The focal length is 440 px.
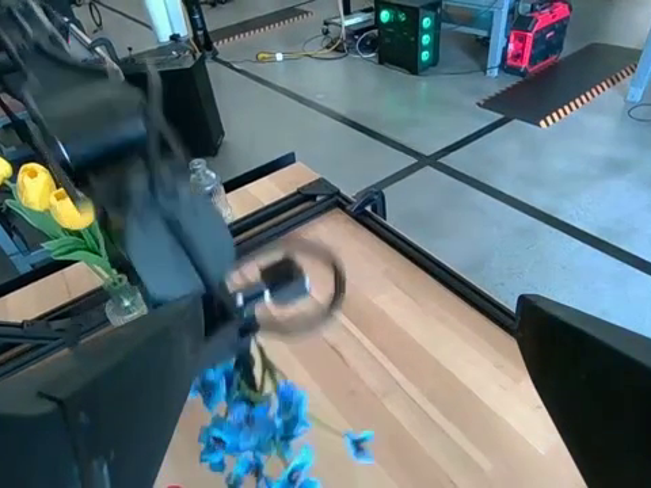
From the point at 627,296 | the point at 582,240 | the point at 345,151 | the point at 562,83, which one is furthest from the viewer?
the point at 562,83

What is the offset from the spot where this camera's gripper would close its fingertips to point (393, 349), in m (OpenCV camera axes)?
(0.082, 0.122, 0.479)

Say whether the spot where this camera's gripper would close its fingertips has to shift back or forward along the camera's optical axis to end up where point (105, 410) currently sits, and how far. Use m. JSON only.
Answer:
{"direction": "back", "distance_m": 0.042}

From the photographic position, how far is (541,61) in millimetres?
3266

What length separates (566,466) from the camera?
0.456 metres

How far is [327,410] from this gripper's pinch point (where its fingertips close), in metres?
0.463

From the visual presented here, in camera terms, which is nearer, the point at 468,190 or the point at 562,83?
the point at 468,190

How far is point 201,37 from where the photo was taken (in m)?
4.561

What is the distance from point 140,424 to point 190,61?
9.557 feet

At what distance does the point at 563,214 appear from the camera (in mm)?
2028

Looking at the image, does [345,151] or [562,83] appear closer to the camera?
[345,151]

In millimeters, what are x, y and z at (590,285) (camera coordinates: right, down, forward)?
(1017, 158, 1701)

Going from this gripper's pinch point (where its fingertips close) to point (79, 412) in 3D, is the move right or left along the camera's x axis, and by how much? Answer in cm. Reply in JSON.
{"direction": "left", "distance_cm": 4.3}

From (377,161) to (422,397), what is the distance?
2149 mm

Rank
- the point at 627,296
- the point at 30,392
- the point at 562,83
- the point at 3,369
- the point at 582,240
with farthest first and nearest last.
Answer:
the point at 562,83, the point at 582,240, the point at 627,296, the point at 3,369, the point at 30,392

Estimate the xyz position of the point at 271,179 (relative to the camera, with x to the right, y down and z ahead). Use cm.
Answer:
(-11.4, -13.7, 93.5)

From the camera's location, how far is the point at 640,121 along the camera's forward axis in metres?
2.567

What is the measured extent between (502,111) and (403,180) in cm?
100.3

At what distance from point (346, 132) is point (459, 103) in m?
0.817

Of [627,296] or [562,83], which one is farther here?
[562,83]

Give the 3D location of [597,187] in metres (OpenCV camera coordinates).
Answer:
(1.327, -0.275, 2.159)

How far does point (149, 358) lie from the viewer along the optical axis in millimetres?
81

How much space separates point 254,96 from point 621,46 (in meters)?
2.888

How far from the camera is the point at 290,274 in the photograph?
366 mm

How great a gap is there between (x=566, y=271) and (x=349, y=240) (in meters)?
1.364

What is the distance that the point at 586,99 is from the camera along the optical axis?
284.5cm

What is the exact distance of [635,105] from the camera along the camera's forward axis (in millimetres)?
2723
